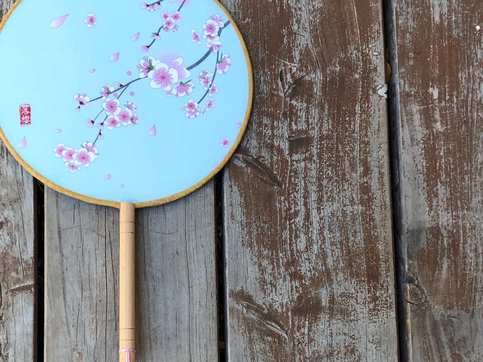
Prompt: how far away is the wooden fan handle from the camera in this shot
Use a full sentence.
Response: The wooden fan handle lies at roughly 0.717 metres from the camera.

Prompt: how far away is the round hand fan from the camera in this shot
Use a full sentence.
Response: The round hand fan lies at roughly 0.727 metres from the camera.

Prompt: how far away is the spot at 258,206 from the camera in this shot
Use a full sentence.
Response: The spot at 258,206 lies at roughly 0.751 metres from the camera.

